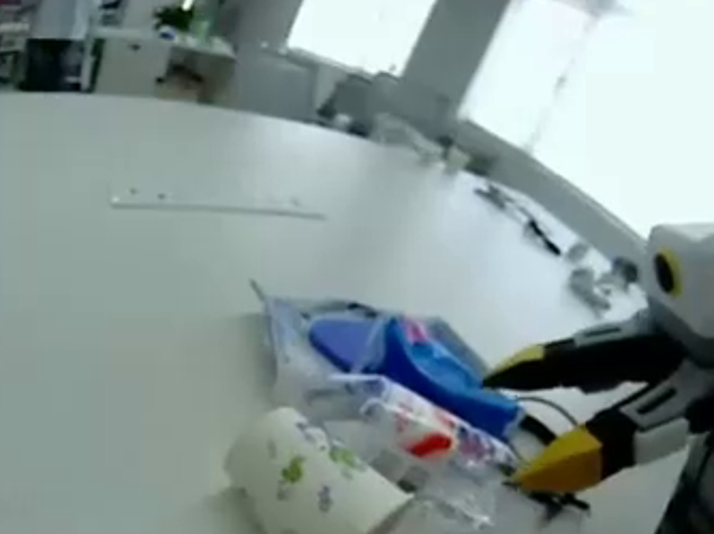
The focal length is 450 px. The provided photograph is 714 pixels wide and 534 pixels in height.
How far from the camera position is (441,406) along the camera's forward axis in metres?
0.319

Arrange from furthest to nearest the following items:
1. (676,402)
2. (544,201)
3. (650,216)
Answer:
(544,201) → (650,216) → (676,402)

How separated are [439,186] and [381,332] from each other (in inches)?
36.72

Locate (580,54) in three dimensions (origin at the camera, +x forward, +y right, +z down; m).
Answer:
(2.339, 1.396, -1.364)

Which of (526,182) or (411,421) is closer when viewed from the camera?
(411,421)

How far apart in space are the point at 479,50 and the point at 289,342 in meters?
3.065

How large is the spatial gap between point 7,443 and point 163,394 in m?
0.106

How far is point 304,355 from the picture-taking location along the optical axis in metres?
0.342

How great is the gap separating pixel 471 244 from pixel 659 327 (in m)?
0.611

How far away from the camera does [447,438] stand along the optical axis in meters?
0.252

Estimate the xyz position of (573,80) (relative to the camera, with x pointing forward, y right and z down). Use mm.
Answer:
(2391, 1341, -1193)

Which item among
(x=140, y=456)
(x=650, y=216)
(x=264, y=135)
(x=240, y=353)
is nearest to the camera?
(x=140, y=456)

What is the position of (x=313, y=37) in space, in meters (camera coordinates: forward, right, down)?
(4.079, -0.341, -2.302)

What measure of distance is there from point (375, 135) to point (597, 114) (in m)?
1.351

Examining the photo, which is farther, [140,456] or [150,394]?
[150,394]

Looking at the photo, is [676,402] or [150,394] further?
[150,394]

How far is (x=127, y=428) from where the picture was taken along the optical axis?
0.224m

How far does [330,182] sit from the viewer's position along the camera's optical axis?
2.643 feet

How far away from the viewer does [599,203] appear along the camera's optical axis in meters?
2.323

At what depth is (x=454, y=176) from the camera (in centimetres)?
151.5

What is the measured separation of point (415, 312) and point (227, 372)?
0.255m

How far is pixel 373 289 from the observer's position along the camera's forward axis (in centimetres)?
50.4

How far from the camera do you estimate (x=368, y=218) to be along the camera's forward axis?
70.9 centimetres
